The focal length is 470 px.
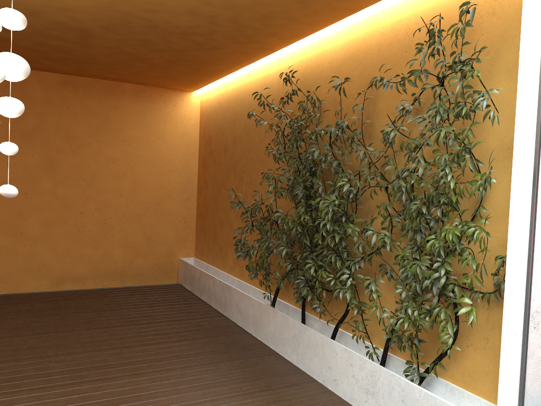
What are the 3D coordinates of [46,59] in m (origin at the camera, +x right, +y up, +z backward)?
(-2.71, 1.73, -5.65)

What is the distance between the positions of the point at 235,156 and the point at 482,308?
3.92 meters

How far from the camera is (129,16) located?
4019mm

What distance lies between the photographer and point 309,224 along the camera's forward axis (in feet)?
12.0

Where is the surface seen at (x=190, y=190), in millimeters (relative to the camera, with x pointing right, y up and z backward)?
(-1260, 195, -7375)

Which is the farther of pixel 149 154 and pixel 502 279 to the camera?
pixel 149 154

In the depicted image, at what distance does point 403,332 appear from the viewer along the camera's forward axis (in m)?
3.05

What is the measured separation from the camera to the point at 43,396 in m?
3.38

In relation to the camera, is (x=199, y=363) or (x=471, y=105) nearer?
(x=471, y=105)

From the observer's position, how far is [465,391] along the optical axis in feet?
9.39

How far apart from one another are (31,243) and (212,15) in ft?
14.0

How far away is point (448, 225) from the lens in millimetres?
2450

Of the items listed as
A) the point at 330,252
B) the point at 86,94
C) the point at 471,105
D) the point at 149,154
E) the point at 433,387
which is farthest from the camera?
the point at 149,154

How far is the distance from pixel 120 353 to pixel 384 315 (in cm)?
254

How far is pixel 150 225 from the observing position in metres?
7.12

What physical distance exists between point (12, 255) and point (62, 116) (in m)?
1.99

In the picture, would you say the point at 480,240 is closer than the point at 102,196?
Yes

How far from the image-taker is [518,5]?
2.63 meters

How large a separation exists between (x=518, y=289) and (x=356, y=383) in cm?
153

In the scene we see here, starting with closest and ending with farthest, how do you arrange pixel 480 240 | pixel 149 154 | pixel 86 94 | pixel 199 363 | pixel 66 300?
pixel 480 240 → pixel 199 363 → pixel 66 300 → pixel 86 94 → pixel 149 154

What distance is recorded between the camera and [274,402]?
3455 millimetres

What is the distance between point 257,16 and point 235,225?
287cm

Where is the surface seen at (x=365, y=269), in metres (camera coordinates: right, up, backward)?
(0.76, -0.53, -3.74)
